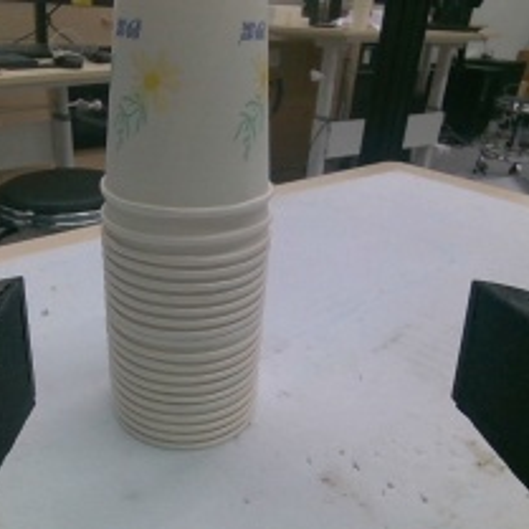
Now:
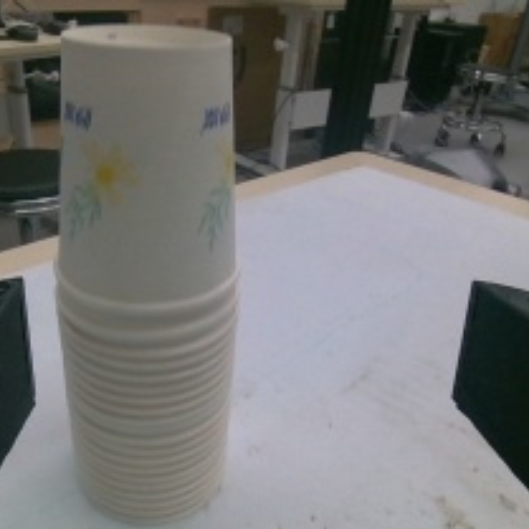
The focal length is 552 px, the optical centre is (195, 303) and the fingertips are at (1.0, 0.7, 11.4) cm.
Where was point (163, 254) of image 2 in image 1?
[202, 158]
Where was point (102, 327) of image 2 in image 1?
[142, 234]
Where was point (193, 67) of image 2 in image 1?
out of view
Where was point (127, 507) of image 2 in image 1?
[160, 430]
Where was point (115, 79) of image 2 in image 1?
out of view
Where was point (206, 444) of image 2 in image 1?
[240, 366]
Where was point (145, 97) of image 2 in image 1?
[191, 3]
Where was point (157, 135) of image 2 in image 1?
[200, 40]
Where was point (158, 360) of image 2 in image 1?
[194, 268]
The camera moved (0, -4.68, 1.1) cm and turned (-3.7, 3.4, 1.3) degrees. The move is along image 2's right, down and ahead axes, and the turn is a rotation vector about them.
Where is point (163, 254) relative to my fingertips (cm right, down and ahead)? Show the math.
In image 1: (202, 158)
Lens distortion: small
Corrected for the turn = (202, 158) rotated by (3.7, -3.4, -1.3) degrees = (165, 119)
Parallax in y = 119 - 254 = -135 px
Pixels from centre = 119 - 303 = -184 px
Depth = (focal length · move down - pixels from centre · move ahead) / parallax = (552 · (-4.68) - (-184) · 1.1) / (-135) = (-2583.36 - (-202.4)) / (-135) = -2380.96 / (-135) = 17.6 cm
Right of the camera = (x - centre x) · depth / focal length = (163 - 195) · 17.6 / 552 = -1.0 cm
Down from the camera = (y - centre y) · depth / focal length = (254 - 303) · 17.6 / 552 = -1.6 cm
Offset = (right, down, depth) - fingertips = (-1.0, -1.6, 17.6) - (1.0, 0.7, 11.4) = (-2.0, -2.3, 6.2) cm
Between the fingers? no
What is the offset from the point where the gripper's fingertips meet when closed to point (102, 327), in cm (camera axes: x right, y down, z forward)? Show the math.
In image 1: (142, 234)
Lens distortion: small
Corrected for the turn = (142, 234) rotated by (3.7, -3.4, -1.3) degrees = (106, 198)
Parallax in y = 198 - 327 = -129 px
Pixels from centre = 198 - 303 = -105 px
Depth = (focal length · move down - pixels from centre · move ahead) / parallax = (552 · (-4.68) - (-105) · 1.1) / (-129) = (-2583.36 - (-115.5)) / (-129) = -2467.86 / (-129) = 19.1 cm
Right of the camera = (x - centre x) · depth / focal length = (102 - 195) · 19.1 / 552 = -3.2 cm
Down from the camera = (y - centre y) · depth / focal length = (327 - 303) · 19.1 / 552 = 0.8 cm
Offset = (right, down, depth) - fingertips = (-3.2, 0.8, 19.1) - (1.0, 0.7, 11.4) = (-4.2, 0.1, 7.7) cm
Between the fingers? no
